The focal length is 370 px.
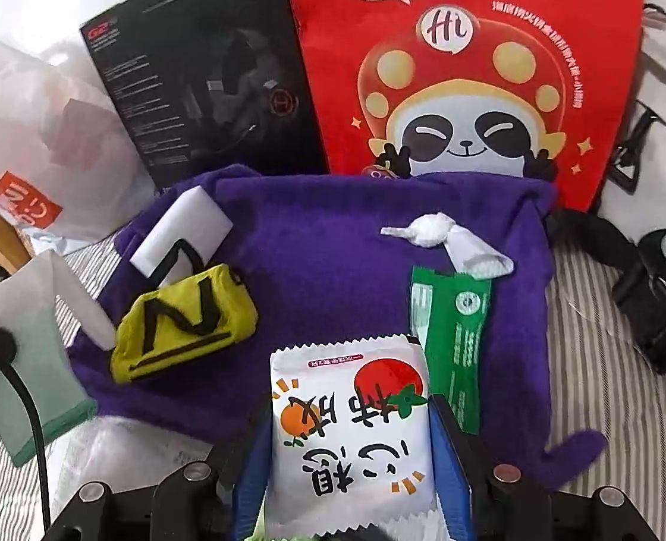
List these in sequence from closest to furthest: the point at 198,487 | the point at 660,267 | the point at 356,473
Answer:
1. the point at 198,487
2. the point at 356,473
3. the point at 660,267

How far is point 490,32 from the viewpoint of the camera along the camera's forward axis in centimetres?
18.0

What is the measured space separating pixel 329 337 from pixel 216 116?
0.216 meters

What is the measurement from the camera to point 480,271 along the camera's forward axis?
0.233m

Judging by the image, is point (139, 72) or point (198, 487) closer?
point (198, 487)

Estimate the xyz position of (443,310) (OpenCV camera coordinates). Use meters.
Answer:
(0.071, 0.025, 0.228)

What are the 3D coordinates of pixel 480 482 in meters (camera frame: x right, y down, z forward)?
(0.033, 0.047, 0.067)

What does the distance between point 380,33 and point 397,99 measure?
5.1 cm

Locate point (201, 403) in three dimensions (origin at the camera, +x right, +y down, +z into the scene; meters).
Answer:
(-0.090, 0.087, 0.224)

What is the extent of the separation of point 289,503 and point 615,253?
0.284 m

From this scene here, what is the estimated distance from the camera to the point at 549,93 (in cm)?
19.2

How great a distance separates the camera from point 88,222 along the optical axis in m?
0.360

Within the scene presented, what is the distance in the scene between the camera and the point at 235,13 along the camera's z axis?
21.6 cm

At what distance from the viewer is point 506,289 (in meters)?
0.226

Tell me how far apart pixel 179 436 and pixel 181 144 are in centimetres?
26.6

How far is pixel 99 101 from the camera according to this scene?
315 millimetres

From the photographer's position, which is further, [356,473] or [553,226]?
[553,226]

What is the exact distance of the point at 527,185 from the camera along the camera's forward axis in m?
0.235

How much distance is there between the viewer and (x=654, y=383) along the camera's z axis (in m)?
0.172

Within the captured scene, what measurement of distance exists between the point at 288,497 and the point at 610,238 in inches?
11.28

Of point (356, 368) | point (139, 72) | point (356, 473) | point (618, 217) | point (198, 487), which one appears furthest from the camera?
point (139, 72)

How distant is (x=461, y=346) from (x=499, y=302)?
1.70 inches

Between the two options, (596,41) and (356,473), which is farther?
(596,41)
